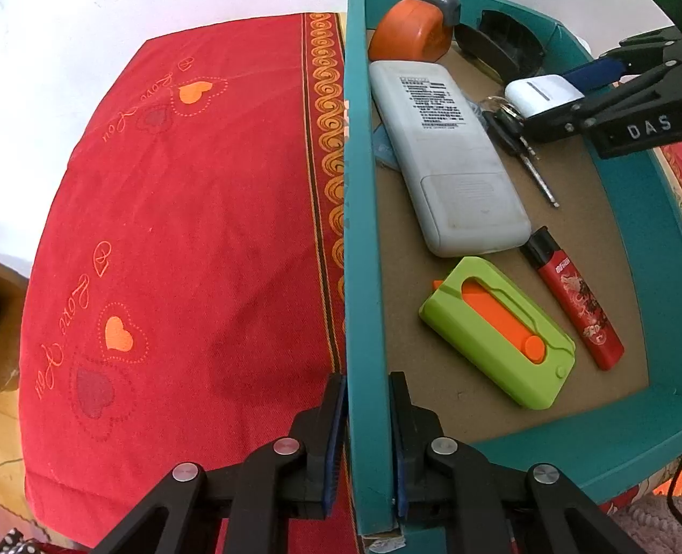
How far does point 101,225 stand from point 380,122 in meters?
0.169

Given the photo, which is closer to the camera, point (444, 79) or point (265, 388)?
point (265, 388)

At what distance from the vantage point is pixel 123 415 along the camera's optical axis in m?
0.120

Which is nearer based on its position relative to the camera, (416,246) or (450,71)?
(416,246)

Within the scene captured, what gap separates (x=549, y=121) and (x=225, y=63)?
22.3cm

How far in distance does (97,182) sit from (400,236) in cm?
19.0

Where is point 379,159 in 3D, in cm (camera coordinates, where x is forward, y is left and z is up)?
(16.2, -1.9, 6.0)

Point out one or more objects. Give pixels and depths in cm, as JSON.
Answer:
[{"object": "white remote", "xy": [445, 151], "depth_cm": 14.4}, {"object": "red lighter", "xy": [576, 300], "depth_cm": 13.0}, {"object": "red cloth", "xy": [171, 237], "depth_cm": 15.0}, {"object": "keys", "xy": [518, 138], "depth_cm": 16.6}, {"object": "teal box", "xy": [362, 237], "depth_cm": 9.2}]

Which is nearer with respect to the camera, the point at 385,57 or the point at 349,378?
the point at 349,378

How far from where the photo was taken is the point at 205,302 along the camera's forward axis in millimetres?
139

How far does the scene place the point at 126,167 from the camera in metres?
0.166

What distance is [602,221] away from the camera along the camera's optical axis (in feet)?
0.533

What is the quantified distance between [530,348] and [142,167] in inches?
8.86

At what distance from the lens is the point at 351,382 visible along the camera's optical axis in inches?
3.10

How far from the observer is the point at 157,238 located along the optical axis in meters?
0.150

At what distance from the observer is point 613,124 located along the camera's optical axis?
0.100 metres

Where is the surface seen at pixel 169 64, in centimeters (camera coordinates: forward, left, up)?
(20.5, 14.6, 17.8)

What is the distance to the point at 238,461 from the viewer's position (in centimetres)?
11.6
